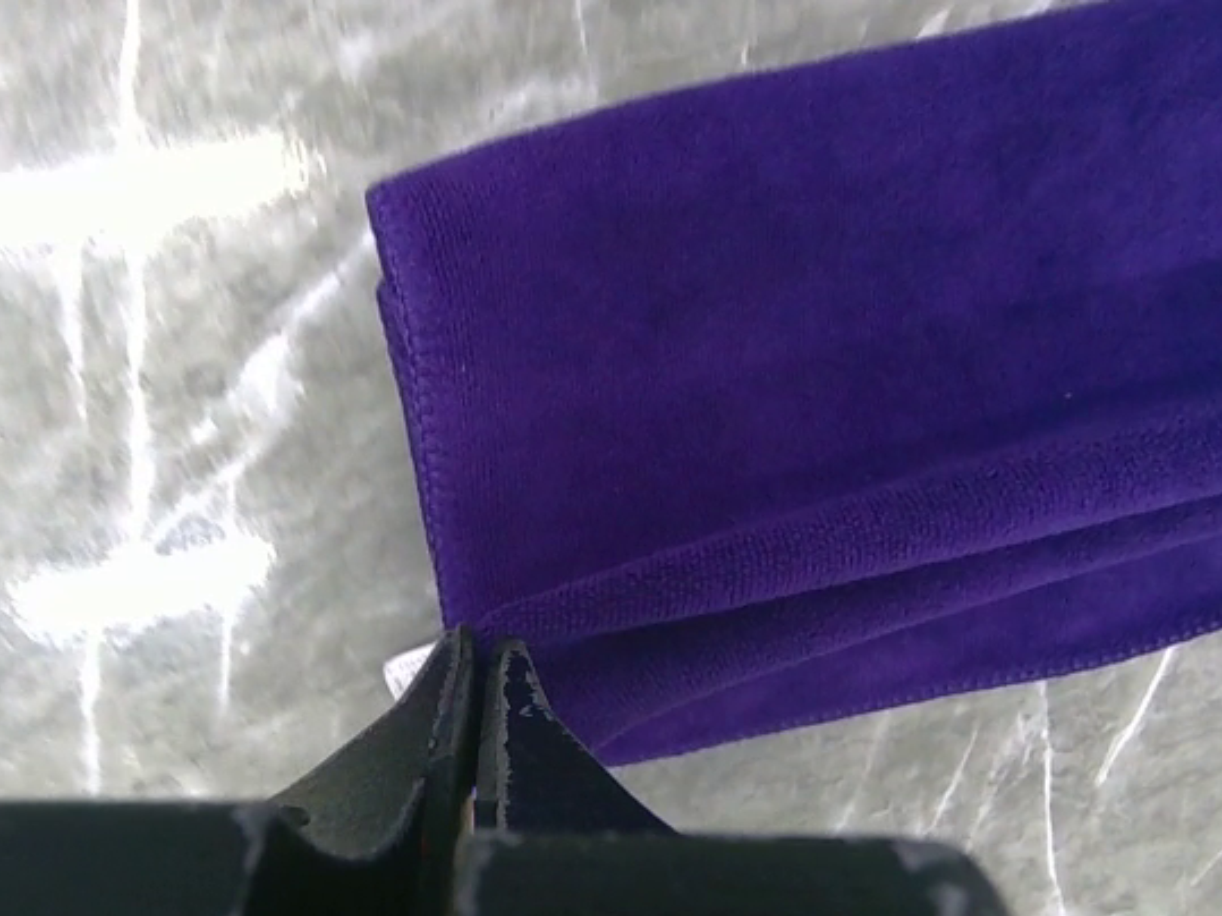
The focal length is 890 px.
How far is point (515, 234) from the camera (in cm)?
18.4
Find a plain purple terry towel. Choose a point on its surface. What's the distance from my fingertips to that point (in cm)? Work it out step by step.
Where the fingertips would meet: at (487, 655), depth ≈ 14.9 cm
Plain purple terry towel: at (826, 384), depth ≈ 20.1 cm
Ahead = object depth − fingertip depth = 20.1 − 14.9 = 5.2 cm
Right of the fingertips ≈ 7.5 cm
Down from the fingertips ≈ -5.5 cm
Straight-line distance = √(ahead² + right² + down²) = √(5.2² + 7.5² + (-5.5)²) = 10.7 cm
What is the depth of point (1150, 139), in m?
0.195
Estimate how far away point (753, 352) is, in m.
0.198
